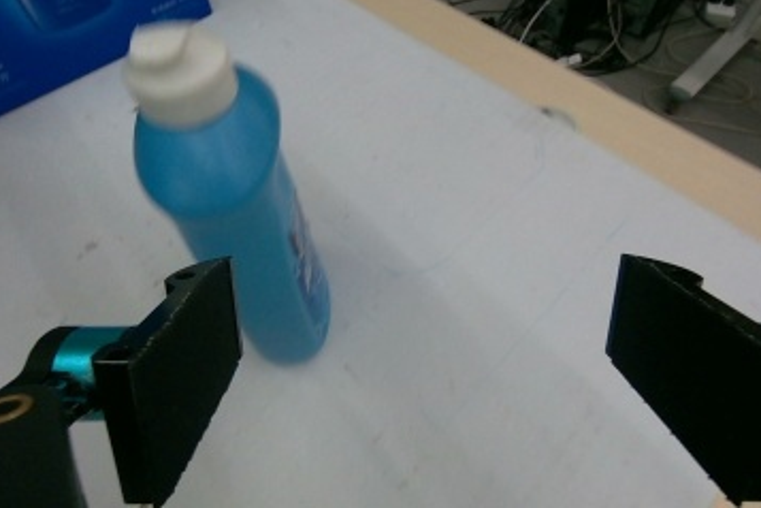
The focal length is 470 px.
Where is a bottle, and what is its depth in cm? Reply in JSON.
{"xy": [214, 173], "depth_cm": 14.9}
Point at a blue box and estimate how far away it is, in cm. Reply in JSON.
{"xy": [11, 45], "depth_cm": 38.3}
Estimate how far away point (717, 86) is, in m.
1.355
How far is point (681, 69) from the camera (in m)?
1.404
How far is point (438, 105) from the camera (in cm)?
39.8
